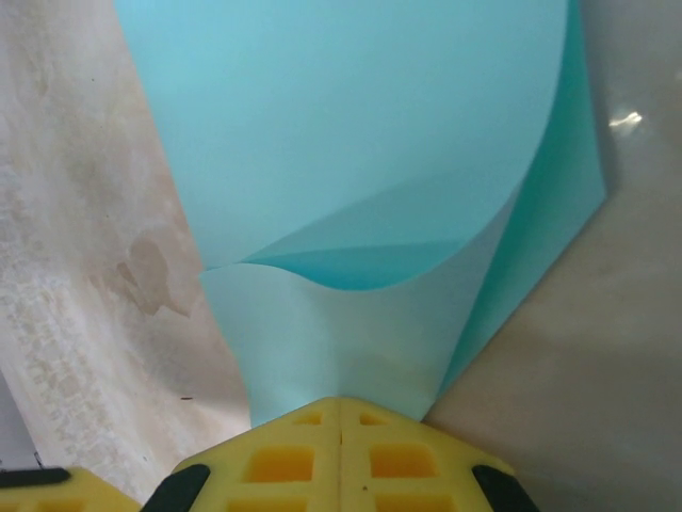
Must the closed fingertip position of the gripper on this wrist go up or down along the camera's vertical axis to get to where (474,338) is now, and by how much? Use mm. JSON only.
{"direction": "up", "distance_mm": 23}

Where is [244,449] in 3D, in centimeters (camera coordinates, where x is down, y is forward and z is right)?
(3.1, 6.8, -1.6)

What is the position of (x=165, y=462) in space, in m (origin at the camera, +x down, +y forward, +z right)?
(0.092, 0.189, -0.080)

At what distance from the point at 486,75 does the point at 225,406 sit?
118 mm

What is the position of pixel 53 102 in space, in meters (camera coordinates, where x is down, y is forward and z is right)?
(-0.054, 0.141, -0.098)

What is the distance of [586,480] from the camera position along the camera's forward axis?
0.062 meters

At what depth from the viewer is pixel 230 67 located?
8.1 centimetres

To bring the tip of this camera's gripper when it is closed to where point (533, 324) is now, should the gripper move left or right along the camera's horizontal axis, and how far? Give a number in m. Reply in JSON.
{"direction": "right", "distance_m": 0.027}

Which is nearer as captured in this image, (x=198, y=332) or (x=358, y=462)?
(x=358, y=462)

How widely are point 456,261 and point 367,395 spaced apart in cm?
3.7

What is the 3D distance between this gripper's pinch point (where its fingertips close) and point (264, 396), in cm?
2.7

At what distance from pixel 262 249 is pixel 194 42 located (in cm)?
4.5

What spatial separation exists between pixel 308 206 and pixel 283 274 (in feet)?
0.056

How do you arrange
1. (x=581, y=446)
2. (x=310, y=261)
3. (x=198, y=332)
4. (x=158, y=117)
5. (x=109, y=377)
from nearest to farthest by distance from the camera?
(x=581, y=446) < (x=310, y=261) < (x=158, y=117) < (x=198, y=332) < (x=109, y=377)

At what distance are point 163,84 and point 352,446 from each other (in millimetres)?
89

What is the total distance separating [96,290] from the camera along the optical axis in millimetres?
174

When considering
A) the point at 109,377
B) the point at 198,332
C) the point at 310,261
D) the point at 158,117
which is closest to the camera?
the point at 310,261

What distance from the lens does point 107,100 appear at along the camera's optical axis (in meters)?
0.118

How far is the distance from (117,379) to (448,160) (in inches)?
7.69

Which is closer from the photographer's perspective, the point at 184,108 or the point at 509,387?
the point at 509,387

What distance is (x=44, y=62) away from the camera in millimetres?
136

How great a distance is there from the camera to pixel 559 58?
0.047 metres

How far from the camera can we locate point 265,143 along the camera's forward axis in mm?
81

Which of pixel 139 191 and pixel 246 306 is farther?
pixel 139 191

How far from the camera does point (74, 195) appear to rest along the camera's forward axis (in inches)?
6.15

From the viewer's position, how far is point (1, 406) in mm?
499

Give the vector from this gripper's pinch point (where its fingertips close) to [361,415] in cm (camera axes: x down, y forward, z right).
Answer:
(-0.5, -1.2, 0.3)
